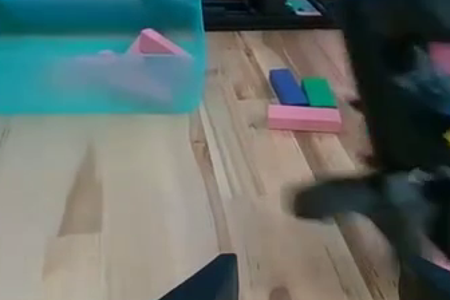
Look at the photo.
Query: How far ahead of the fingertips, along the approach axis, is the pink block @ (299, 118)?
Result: 346 mm.
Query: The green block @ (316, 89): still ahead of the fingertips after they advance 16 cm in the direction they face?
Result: Yes.
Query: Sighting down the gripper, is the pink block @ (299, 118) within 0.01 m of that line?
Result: No.
